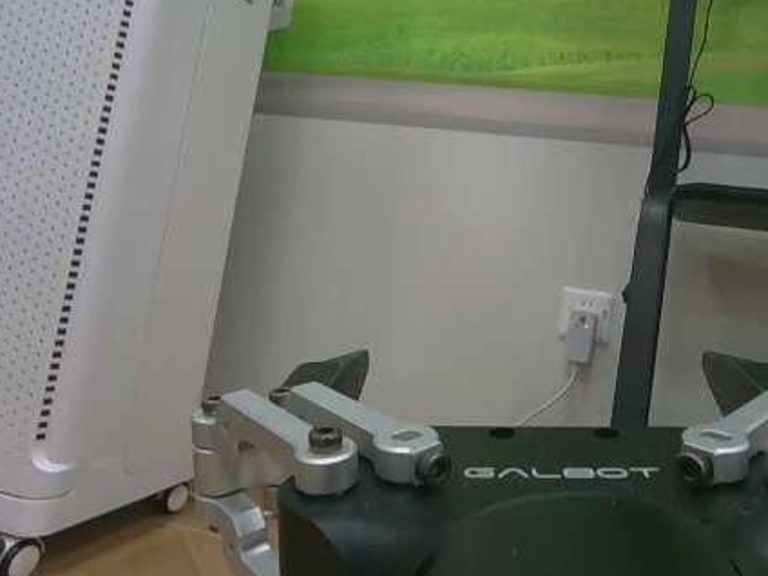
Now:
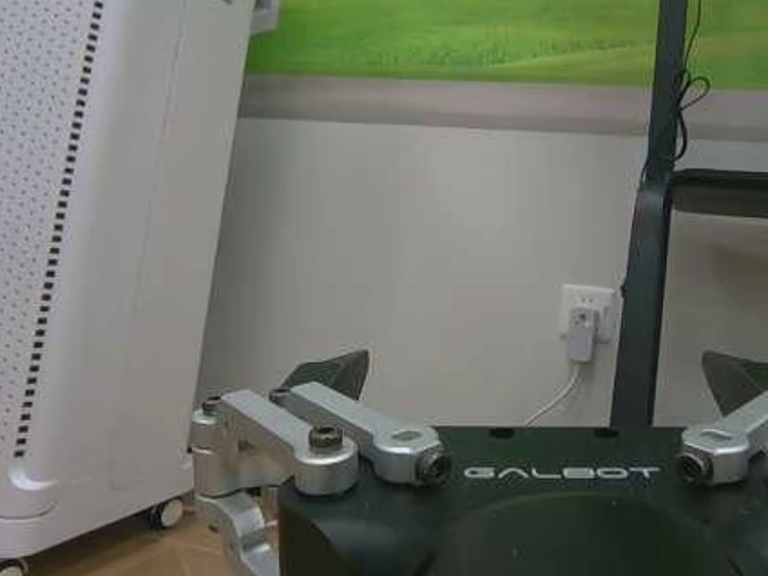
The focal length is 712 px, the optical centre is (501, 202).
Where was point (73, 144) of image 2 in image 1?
[100, 137]
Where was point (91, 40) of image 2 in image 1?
[121, 37]
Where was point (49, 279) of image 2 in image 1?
[74, 269]
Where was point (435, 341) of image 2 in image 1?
[437, 338]
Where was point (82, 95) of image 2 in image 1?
[110, 90]
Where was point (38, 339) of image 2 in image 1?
[62, 326]
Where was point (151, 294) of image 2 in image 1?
[167, 285]
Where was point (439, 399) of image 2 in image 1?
[438, 399]
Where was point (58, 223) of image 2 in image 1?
[84, 215]
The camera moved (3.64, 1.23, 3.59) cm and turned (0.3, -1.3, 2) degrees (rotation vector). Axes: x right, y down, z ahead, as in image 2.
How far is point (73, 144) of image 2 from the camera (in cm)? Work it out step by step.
Match in image 1: (100, 137)
Lens distortion: small
With the camera's turn undone = (100, 137) rotated by (-0.3, 1.3, -2) degrees = (119, 155)
Shift in x = 119 - 73 = 46 px
Pixels from centre = 119 - 501 = -382 px
Depth = (focal length * move right - pixels from centre * move ahead) / shift = (712 * 3.64 - (-382) * 3.59) / 46 = (2591.68 - (-1371.38)) / 46 = 3963.06 / 46 = 86.2 cm
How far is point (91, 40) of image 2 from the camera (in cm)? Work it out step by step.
Match in image 1: (121, 37)
Lens distortion: small
With the camera's turn undone = (121, 37) rotated by (-0.3, 1.3, -2) degrees = (137, 56)
Shift in x = 137 - 91 = 46 px
Pixels from centre = 137 - 501 = -364 px
Depth = (focal length * move right - pixels from centre * move ahead) / shift = (712 * 3.64 - (-364) * 3.59) / 46 = (2591.68 - (-1306.76)) / 46 = 3898.44 / 46 = 84.7 cm
